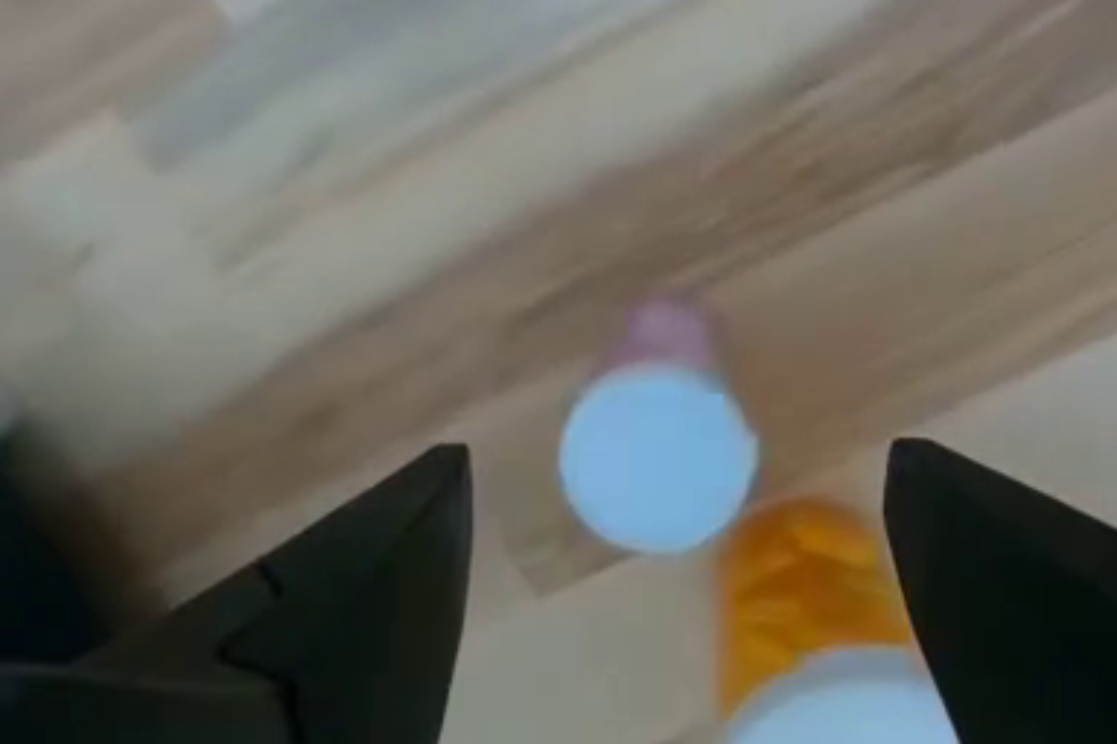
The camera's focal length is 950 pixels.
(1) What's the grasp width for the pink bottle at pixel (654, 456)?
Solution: Approx. 2.6 cm
